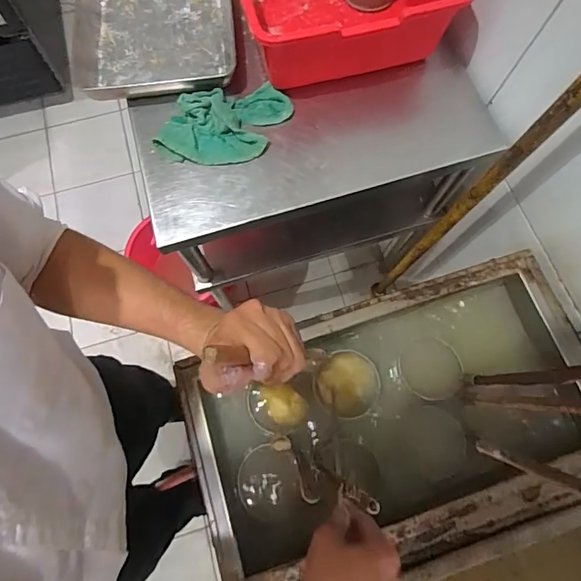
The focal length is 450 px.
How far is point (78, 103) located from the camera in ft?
5.23

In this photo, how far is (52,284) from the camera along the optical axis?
17.42 inches

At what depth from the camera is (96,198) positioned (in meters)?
1.58

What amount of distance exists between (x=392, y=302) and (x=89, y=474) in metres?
0.47

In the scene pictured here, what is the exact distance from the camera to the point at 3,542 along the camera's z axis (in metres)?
0.33

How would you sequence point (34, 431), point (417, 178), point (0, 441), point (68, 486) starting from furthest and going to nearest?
point (417, 178), point (68, 486), point (34, 431), point (0, 441)

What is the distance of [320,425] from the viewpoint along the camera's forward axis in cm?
72.0

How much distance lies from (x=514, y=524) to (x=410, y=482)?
13.6 cm

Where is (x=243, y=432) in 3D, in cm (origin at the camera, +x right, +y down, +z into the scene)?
(-7.5, 20.7, 72.3)

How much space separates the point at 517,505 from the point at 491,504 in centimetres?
3.9

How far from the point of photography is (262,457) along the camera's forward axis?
719 mm

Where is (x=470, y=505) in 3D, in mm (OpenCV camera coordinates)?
(237, 276, 657)

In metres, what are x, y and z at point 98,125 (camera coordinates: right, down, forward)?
(-0.761, -0.663, 1.647)

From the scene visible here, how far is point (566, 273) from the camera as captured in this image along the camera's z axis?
2.389ft

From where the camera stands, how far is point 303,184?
707 millimetres

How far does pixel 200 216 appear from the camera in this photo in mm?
694

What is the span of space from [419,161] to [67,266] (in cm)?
54.7

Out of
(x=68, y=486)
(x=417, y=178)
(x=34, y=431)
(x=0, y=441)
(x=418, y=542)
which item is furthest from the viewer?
(x=417, y=178)

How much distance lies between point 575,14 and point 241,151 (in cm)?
51.8

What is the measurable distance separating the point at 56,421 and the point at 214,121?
0.51 m

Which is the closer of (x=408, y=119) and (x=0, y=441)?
(x=0, y=441)

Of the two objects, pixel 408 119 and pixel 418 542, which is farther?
pixel 408 119

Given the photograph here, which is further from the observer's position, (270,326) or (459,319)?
(459,319)
